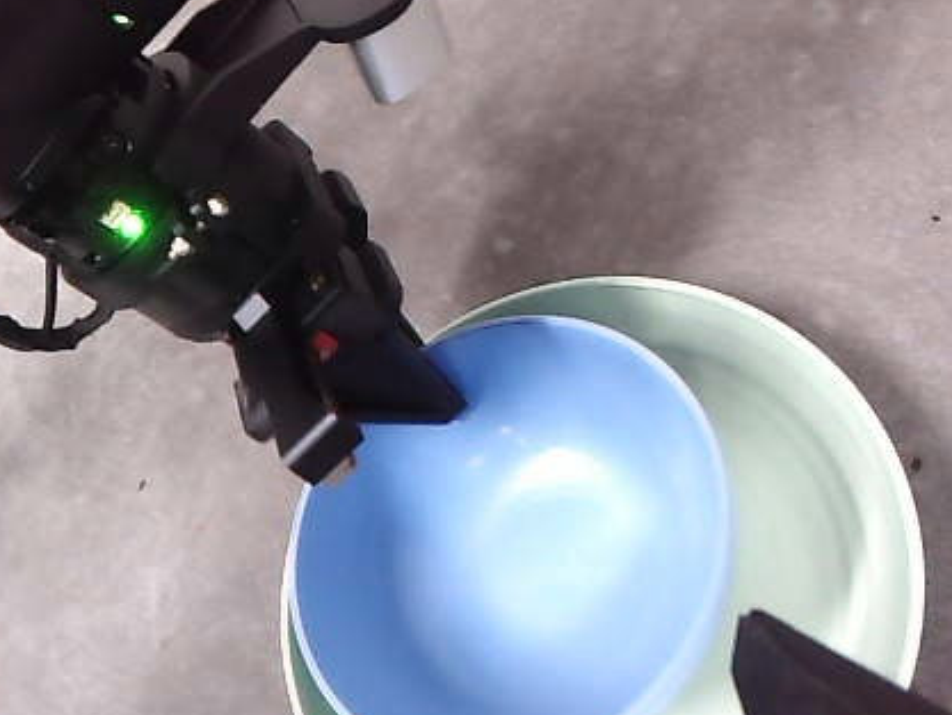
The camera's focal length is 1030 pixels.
L/R of the bowl at (521,542) w.r.t. gripper	Right
L/R of the plate at (818,517) w.r.t. gripper	Right
forward distance from the gripper tips along the gripper's pointing direction to the plate at (818,517)	0.170 metres
